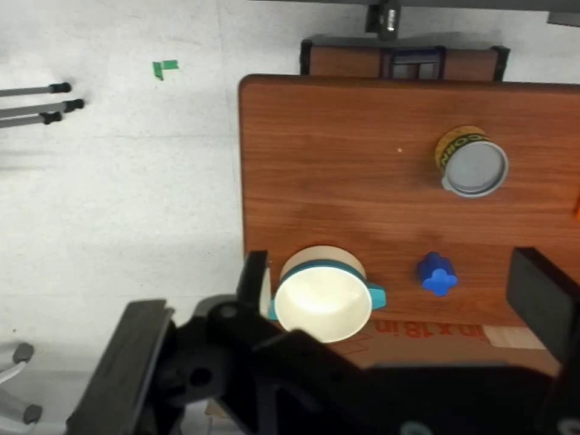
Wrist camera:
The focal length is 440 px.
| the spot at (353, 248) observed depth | 60cm |
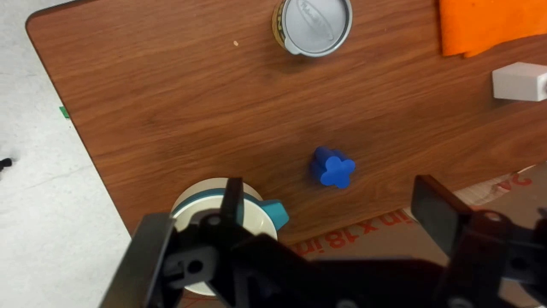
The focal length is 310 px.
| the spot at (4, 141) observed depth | 102cm |
